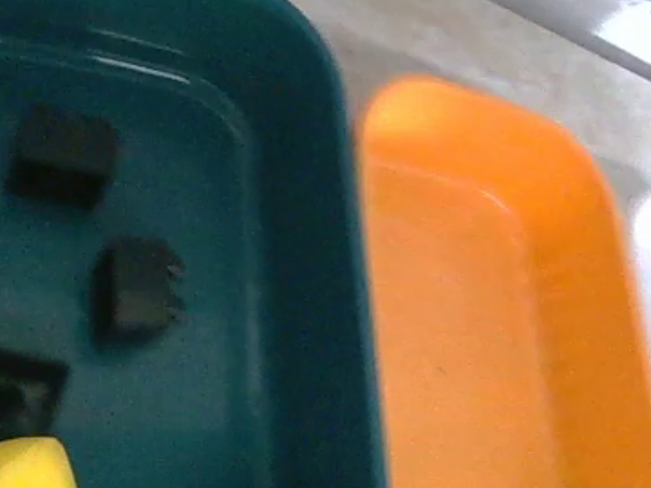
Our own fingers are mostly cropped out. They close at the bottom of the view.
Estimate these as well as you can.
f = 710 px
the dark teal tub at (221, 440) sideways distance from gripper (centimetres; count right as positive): -7.7
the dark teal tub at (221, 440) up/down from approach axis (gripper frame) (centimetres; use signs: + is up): -12.1
